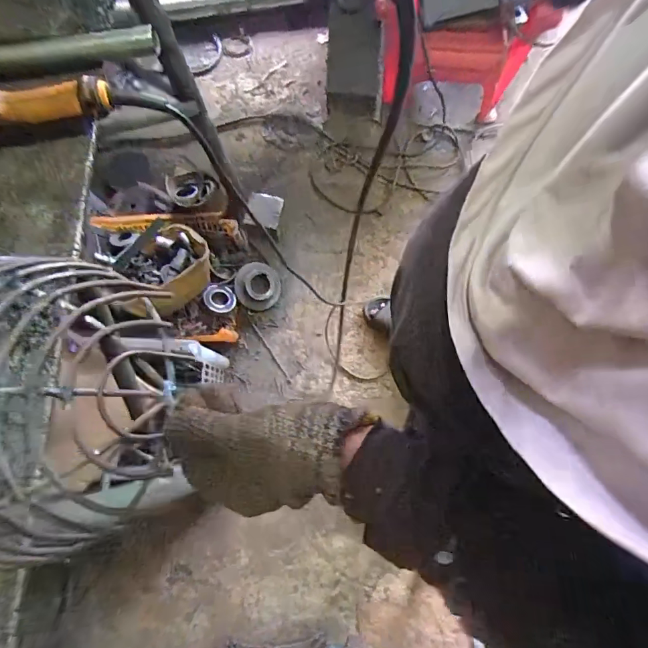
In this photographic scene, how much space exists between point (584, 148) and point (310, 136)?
4.428 ft

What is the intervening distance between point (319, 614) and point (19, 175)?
1205 millimetres

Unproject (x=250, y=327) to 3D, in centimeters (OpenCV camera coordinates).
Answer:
(-21.6, 0.9, 127.0)

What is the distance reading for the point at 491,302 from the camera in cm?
24.2

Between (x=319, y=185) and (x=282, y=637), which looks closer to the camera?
(x=282, y=637)

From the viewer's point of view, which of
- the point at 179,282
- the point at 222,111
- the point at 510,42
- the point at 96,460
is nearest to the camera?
the point at 96,460

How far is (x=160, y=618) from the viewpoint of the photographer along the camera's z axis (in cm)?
113.7

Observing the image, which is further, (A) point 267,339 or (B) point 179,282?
(A) point 267,339

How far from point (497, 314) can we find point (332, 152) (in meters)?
1.286

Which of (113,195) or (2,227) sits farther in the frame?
(113,195)

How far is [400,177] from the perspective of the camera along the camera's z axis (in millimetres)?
1367

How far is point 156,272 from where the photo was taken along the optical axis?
116.5cm

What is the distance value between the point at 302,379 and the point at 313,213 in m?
0.516

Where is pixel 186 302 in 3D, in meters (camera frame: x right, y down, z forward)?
(-0.366, -0.056, 1.157)

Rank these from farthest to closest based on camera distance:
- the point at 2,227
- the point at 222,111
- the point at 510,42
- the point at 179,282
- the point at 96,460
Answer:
1. the point at 222,111
2. the point at 510,42
3. the point at 179,282
4. the point at 2,227
5. the point at 96,460

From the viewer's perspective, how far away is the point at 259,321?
127.4 cm

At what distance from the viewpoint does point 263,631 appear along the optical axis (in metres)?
1.140

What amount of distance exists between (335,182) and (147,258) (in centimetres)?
61.4

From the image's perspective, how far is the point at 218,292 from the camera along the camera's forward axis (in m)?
1.228

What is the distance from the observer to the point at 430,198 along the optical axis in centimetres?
135.6

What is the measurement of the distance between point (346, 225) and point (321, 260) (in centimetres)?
13.3

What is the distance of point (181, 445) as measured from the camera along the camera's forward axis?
0.977ft

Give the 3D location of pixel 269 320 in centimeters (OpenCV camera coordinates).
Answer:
(-16.0, -0.9, 128.1)
